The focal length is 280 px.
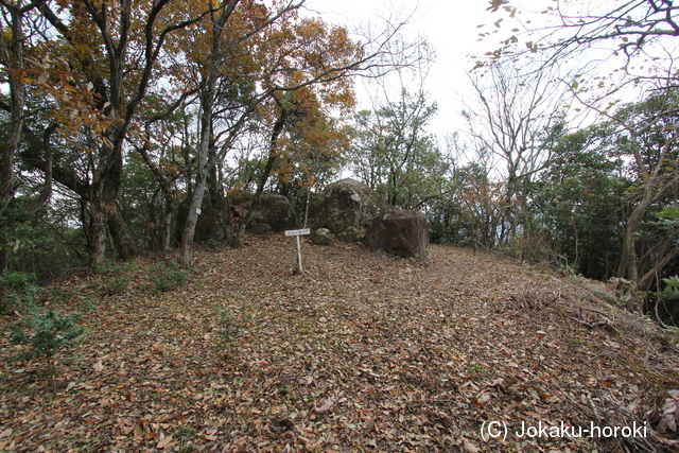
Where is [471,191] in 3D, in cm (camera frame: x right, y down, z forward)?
(595, -158, 1270)

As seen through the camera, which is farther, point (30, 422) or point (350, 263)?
point (350, 263)

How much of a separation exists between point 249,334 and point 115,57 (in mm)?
5310

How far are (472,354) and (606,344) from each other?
193 centimetres

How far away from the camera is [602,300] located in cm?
570

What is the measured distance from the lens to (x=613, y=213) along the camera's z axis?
9602mm

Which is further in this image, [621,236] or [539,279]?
[621,236]

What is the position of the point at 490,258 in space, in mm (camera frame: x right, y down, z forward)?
(5896, 1241, 10992)

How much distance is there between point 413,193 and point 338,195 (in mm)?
3656

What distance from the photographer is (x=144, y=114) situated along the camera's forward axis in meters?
7.91

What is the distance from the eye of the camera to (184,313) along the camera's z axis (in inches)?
172

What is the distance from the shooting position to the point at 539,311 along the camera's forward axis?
4695 mm

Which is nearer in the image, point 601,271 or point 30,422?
point 30,422

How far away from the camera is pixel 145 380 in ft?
9.27

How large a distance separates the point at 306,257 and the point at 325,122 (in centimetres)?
455

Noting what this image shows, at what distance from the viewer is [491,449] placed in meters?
2.24

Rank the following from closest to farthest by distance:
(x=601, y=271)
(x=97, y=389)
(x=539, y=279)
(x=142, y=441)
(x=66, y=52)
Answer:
(x=142, y=441) → (x=97, y=389) → (x=66, y=52) → (x=539, y=279) → (x=601, y=271)

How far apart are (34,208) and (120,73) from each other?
313 cm

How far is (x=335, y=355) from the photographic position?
11.1ft

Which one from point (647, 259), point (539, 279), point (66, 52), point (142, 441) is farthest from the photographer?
point (647, 259)

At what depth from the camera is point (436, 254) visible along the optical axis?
1080 cm

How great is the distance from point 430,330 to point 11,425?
14.2 feet

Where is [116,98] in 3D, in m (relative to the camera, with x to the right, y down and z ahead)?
(-4.18, -2.41, 5.28)
